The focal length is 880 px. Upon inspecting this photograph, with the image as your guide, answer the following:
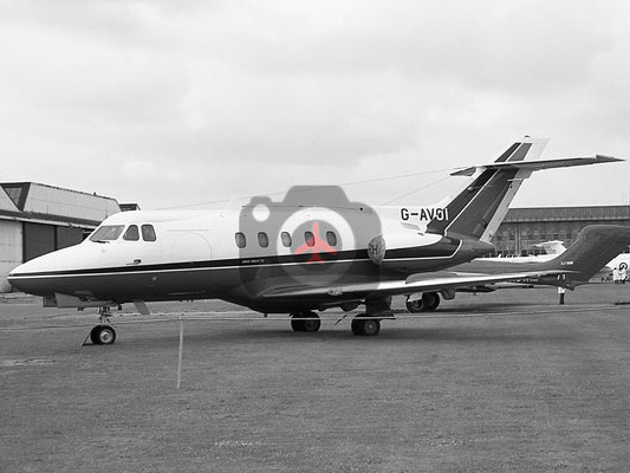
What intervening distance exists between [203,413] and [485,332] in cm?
1291

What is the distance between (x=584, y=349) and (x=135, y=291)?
31.8 ft

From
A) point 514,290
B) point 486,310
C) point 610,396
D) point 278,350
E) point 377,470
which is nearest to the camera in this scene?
point 377,470

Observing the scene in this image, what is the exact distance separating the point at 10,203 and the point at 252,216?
4829cm

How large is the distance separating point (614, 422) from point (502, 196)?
15.6 metres

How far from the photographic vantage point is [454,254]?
2318cm

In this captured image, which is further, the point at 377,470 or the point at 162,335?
the point at 162,335

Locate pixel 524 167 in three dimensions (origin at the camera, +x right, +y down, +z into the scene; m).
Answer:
(5.68, -1.88, 23.80)

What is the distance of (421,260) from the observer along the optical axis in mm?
22689

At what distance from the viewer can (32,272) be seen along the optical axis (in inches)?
732

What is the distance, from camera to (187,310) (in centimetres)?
3797

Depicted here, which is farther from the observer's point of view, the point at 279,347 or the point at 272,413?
the point at 279,347

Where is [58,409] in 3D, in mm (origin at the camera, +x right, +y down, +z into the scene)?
(-3103, 2095, 10575)

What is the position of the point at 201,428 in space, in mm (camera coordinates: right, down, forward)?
(-1197, 2026, 9227)

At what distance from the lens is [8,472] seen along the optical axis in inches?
289

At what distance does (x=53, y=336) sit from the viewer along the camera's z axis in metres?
22.4

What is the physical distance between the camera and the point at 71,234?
238 ft

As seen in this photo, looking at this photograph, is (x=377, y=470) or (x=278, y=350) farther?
(x=278, y=350)

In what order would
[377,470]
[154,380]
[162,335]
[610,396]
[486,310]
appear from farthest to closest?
[486,310] > [162,335] > [154,380] > [610,396] > [377,470]

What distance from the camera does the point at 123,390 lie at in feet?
39.9

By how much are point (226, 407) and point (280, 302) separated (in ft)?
34.8

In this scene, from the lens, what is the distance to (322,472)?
23.7 feet

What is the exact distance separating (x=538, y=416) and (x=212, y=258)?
12.0 metres
